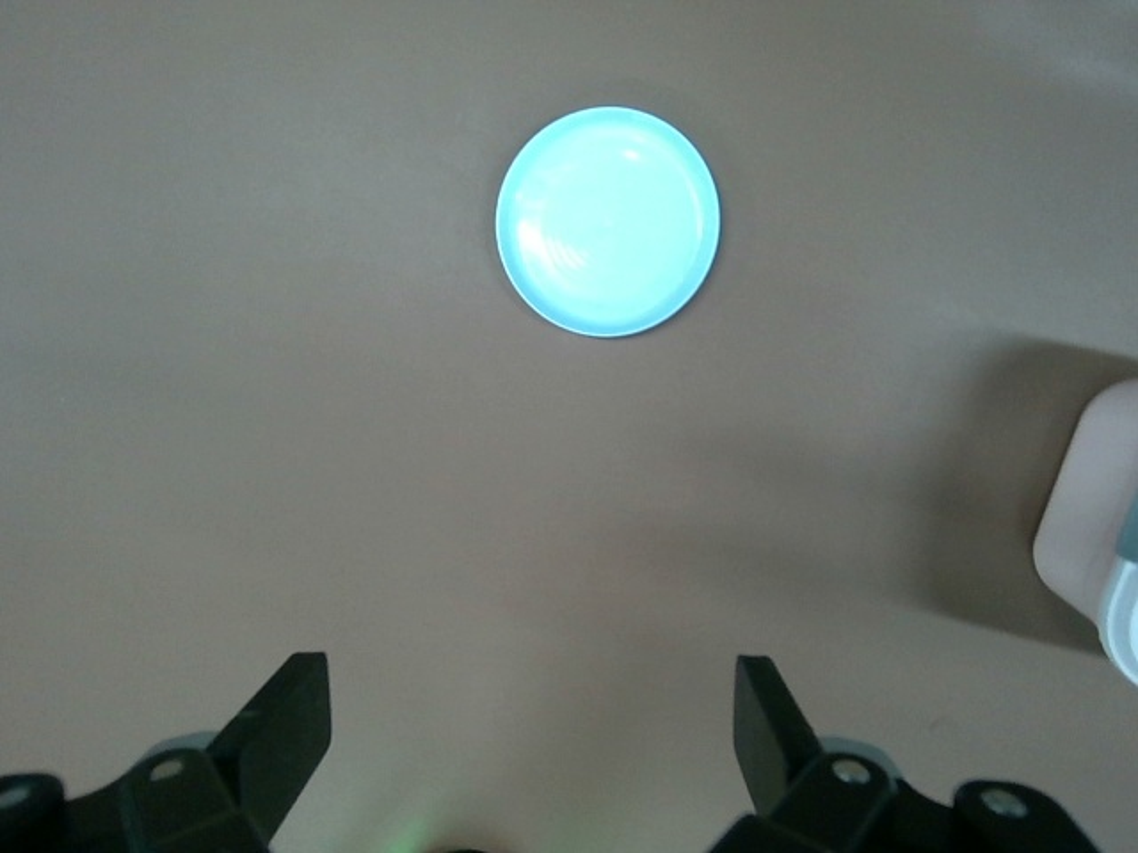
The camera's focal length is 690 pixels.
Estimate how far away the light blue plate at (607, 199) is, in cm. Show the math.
Real size ≈ 18.6 cm
Edges: (608, 107), (608, 336)
Apparent size = 336 - 107 = 229 px
Depth = focal length × real size / apparent size = 690 × 18.6 / 229 = 56.0 cm
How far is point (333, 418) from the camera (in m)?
0.635
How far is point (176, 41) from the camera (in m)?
0.591
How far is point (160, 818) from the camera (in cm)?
9.3
